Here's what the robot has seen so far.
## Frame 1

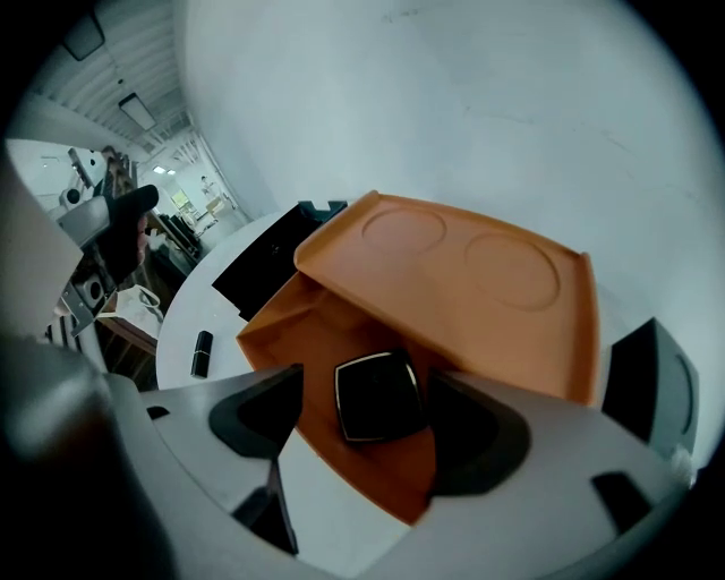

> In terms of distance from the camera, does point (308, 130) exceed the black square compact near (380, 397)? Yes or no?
yes
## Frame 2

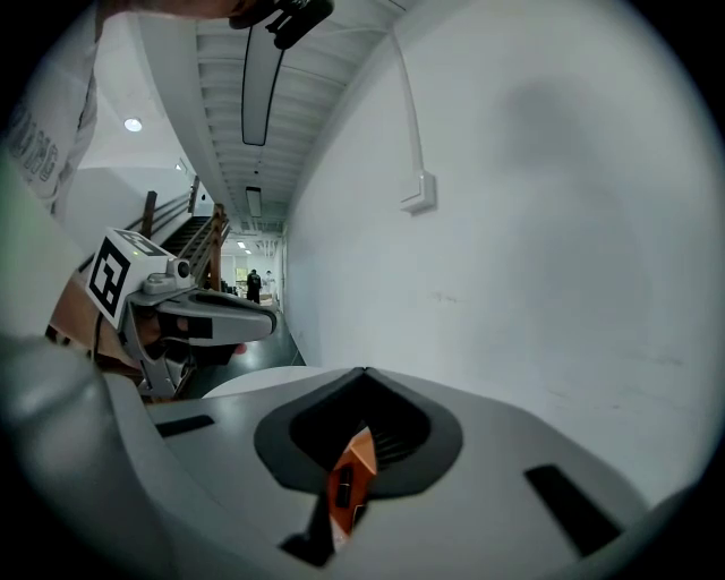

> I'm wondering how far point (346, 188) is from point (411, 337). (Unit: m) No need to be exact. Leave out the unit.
0.76
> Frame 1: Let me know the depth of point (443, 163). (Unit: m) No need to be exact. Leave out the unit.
0.22
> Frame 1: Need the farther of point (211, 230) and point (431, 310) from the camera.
point (211, 230)
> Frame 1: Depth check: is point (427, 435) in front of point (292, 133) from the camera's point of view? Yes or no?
yes
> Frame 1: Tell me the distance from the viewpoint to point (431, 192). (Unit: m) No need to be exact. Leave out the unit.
0.27
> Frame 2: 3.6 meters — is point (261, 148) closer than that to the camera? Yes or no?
yes
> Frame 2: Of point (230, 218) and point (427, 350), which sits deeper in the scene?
point (230, 218)
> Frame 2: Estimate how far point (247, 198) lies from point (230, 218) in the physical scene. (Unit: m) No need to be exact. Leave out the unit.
1.56
